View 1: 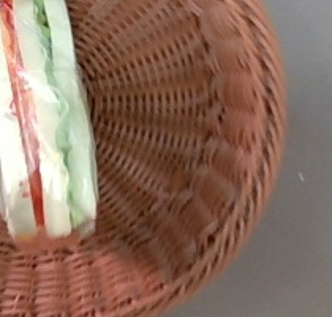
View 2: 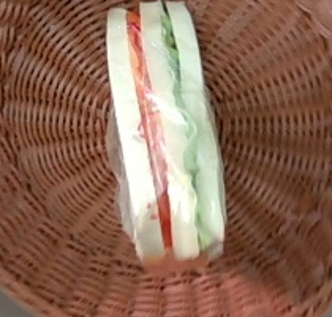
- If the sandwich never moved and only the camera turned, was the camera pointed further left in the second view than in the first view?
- Yes.
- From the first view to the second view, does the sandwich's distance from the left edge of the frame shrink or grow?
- Grow.
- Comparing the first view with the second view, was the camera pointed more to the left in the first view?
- No.
